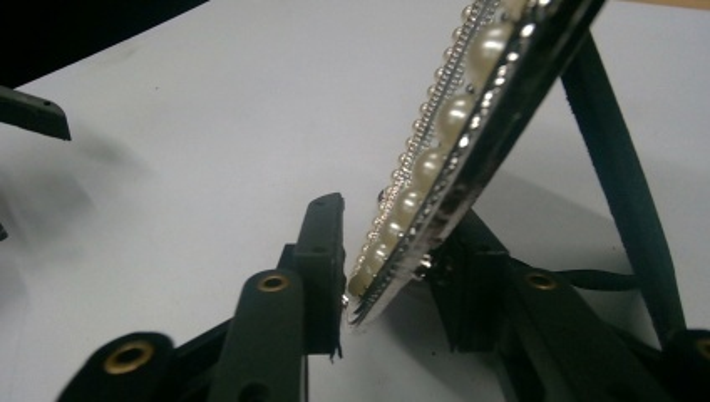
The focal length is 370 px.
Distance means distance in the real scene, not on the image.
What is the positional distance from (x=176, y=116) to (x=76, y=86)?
146 mm

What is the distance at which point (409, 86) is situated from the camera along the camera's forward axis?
258 mm

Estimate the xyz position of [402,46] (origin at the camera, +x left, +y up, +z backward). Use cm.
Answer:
(-4.0, 12.7, -29.9)

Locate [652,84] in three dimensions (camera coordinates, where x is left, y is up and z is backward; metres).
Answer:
(-0.180, 0.070, -0.218)

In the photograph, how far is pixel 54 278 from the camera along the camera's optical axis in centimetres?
19.0

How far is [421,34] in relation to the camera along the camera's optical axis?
309 mm

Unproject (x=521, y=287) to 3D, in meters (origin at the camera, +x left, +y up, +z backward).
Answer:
(-0.031, -0.016, -0.067)

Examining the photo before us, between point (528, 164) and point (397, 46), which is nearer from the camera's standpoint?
point (528, 164)

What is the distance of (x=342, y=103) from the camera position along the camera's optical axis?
257 millimetres

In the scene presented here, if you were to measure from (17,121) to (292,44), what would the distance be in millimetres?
210

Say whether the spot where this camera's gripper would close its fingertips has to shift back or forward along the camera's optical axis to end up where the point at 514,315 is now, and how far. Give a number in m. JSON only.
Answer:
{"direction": "back", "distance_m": 0.047}

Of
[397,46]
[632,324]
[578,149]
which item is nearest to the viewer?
[632,324]

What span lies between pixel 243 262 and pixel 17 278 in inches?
5.02

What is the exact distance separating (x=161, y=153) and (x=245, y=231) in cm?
10.8

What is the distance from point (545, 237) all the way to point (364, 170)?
0.321ft

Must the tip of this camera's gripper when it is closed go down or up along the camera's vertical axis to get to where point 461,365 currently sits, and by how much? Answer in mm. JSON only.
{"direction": "down", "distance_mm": 54}

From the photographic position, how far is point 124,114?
29.2cm

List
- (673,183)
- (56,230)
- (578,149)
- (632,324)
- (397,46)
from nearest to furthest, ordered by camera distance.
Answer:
(632,324)
(673,183)
(578,149)
(56,230)
(397,46)

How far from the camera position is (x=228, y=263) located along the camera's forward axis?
0.587ft

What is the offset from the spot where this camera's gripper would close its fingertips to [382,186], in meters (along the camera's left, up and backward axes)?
(-0.006, 0.014, -0.084)

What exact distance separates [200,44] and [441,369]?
0.369 m

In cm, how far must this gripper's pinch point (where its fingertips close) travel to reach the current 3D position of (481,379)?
6.9

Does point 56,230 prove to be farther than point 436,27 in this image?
No

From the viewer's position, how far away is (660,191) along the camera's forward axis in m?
0.168

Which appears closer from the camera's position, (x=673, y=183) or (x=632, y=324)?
(x=632, y=324)

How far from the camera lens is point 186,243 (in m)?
0.192

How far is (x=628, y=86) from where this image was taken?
0.221 metres
